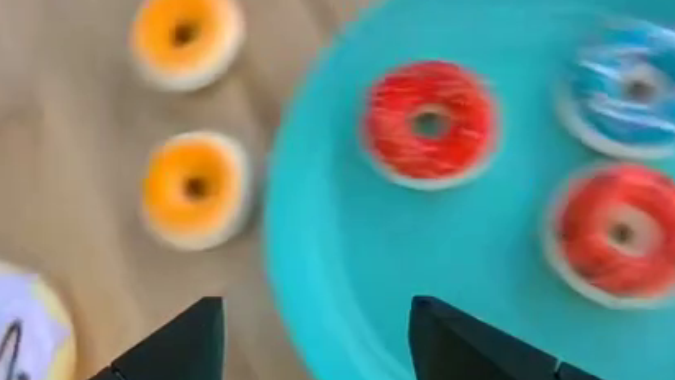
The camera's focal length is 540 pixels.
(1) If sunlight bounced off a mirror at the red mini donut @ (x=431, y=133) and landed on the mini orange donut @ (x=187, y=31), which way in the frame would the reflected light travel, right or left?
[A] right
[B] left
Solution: [B] left
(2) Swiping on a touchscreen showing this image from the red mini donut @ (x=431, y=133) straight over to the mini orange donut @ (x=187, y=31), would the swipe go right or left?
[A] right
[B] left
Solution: [B] left
